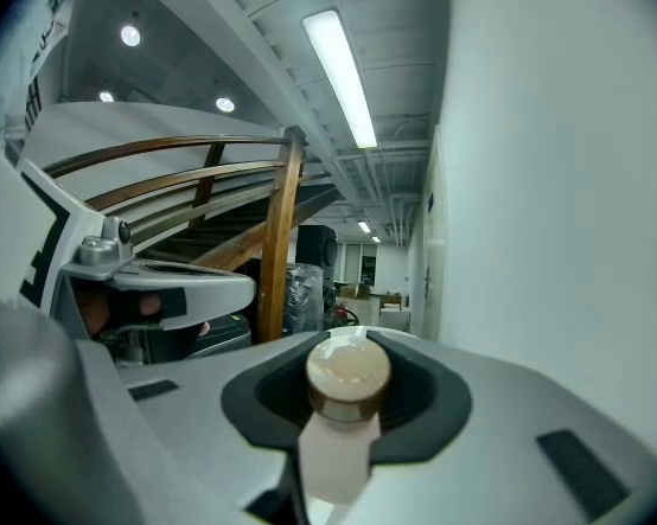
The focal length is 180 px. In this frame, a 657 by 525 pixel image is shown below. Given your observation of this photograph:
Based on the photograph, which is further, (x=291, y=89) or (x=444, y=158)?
(x=291, y=89)

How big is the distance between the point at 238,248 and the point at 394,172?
1941mm

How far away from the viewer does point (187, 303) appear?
0.299ft

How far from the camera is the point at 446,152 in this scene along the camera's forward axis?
2.516ft

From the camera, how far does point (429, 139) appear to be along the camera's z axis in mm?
1213

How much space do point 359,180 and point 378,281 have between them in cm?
272.5

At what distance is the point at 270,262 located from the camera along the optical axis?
126.1cm

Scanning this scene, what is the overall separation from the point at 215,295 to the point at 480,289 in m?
0.652

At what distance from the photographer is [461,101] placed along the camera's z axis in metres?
0.426

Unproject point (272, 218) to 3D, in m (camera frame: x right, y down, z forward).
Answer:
(-0.420, -0.318, 1.277)

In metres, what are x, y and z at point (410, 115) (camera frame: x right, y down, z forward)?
(0.686, -1.264, 1.142)

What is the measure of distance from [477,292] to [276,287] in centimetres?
118.0

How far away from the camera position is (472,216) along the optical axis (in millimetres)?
516

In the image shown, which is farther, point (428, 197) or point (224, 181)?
point (224, 181)

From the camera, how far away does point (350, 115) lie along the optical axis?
1012mm

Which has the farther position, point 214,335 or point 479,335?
point 214,335

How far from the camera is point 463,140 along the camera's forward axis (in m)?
0.511
